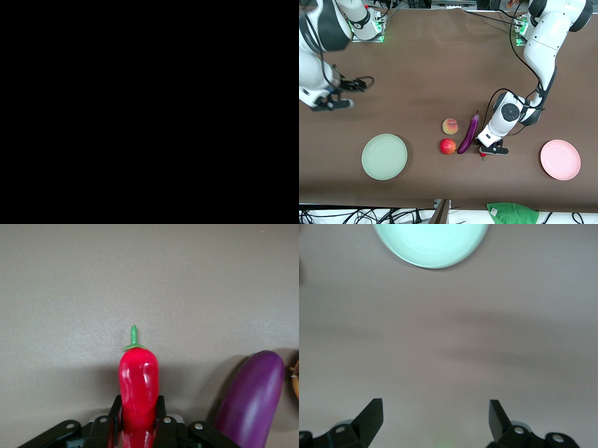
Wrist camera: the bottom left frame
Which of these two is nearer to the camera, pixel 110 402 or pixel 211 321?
pixel 110 402

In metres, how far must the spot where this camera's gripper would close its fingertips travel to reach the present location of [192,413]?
0.05

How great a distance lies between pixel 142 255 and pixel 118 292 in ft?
0.14

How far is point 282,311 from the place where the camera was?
0.19 m

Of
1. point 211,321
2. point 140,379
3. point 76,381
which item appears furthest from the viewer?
point 211,321

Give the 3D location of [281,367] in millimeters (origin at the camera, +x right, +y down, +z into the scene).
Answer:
(109, 25, 150)

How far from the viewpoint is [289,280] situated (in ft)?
0.64

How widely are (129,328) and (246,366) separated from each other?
4.24 inches

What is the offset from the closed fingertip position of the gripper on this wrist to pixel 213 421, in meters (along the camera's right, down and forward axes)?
(0.068, 0.015, 0.002)

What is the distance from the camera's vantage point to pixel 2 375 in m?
0.15

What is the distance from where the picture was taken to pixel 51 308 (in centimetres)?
15.8

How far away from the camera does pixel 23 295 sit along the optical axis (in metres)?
0.16

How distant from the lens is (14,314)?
0.15 meters

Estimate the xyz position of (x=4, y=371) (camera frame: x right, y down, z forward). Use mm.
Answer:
(-121, 27, 147)

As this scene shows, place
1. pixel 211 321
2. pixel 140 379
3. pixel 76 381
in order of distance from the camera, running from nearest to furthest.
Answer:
pixel 140 379
pixel 76 381
pixel 211 321

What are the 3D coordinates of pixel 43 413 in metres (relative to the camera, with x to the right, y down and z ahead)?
(-0.089, 0.063, 0.148)

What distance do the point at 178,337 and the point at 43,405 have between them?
12.9 cm

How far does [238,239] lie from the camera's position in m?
0.19

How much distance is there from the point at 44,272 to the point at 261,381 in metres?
0.21

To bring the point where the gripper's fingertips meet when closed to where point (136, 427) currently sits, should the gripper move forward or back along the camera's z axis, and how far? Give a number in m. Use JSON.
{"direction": "back", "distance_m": 0.029}

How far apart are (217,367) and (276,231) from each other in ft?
0.55

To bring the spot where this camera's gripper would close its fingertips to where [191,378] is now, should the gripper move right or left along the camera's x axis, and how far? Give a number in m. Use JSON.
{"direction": "right", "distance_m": 0.048}

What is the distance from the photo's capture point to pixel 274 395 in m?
0.14

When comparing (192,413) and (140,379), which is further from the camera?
(192,413)

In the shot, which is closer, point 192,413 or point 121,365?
point 121,365

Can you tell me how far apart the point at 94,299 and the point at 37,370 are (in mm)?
77

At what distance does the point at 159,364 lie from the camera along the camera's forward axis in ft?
0.54
